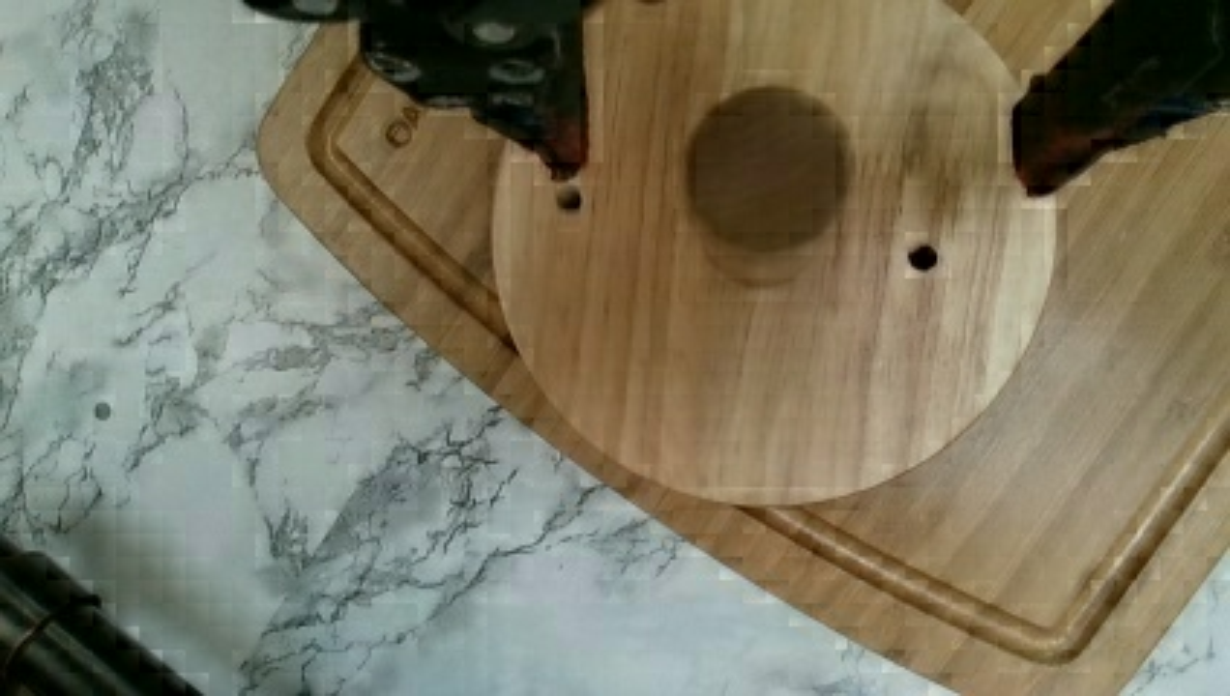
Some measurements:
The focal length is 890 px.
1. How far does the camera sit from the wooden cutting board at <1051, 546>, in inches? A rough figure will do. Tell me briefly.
Maybe 10 in.
